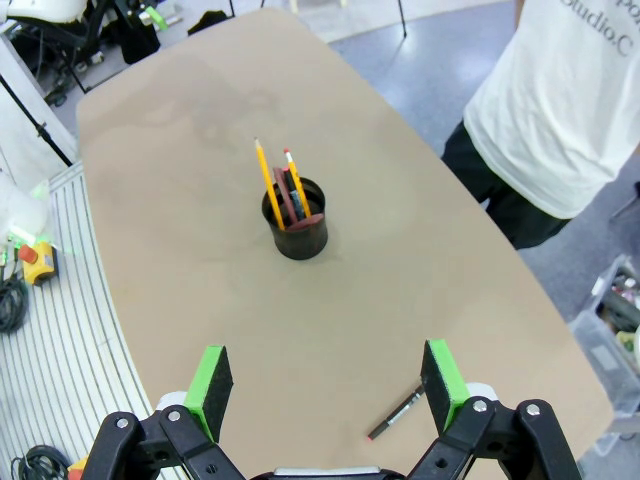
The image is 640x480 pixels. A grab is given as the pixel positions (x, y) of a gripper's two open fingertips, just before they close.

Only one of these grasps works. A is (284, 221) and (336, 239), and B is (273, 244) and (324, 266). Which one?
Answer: A

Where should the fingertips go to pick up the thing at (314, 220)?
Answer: [[266, 237], [333, 227]]

